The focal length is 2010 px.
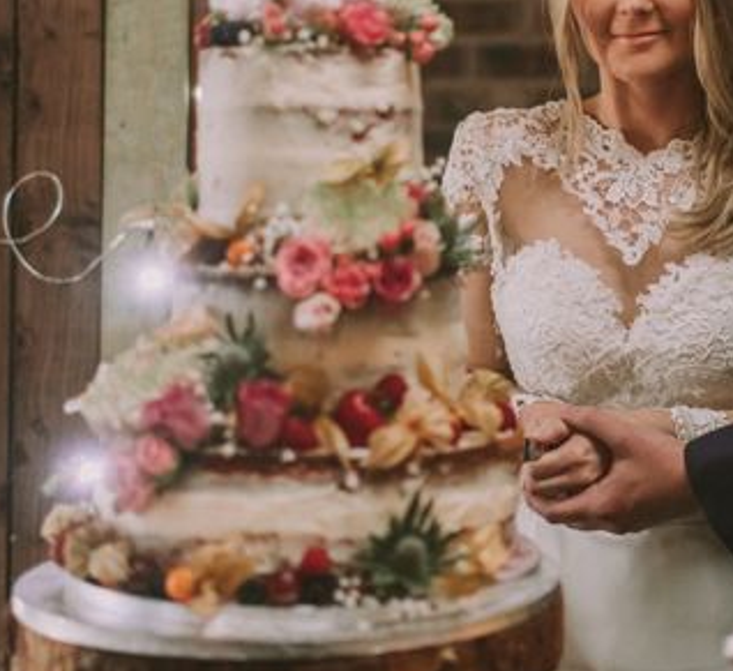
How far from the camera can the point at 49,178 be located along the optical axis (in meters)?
3.41

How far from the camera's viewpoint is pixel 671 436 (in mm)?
3037

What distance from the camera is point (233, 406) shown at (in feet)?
7.93

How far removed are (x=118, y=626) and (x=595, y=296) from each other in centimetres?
120

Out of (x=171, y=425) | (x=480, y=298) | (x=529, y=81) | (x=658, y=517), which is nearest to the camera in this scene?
(x=171, y=425)

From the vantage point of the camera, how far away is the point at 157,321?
133 inches

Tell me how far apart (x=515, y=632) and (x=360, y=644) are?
0.76 ft

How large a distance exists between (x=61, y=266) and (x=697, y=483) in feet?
4.19

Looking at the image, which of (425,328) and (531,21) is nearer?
(425,328)

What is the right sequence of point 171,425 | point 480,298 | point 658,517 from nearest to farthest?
point 171,425, point 658,517, point 480,298

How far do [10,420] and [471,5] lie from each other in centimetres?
175

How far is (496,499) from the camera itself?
2.58m

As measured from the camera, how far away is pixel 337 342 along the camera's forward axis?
2473 millimetres

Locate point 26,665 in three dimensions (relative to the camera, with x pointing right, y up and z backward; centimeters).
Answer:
(-42, -40, -249)

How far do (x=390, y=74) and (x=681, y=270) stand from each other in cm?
88

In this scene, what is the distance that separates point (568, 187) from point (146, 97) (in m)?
0.73

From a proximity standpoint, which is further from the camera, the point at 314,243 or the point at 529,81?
the point at 529,81

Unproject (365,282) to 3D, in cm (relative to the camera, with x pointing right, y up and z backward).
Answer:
(0, 6, -244)

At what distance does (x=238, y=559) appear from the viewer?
2.36m

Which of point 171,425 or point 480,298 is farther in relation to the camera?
point 480,298

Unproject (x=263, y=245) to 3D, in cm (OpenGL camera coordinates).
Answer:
(-13, 11, -249)

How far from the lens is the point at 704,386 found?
327 centimetres

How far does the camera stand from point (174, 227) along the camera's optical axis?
2.57 meters
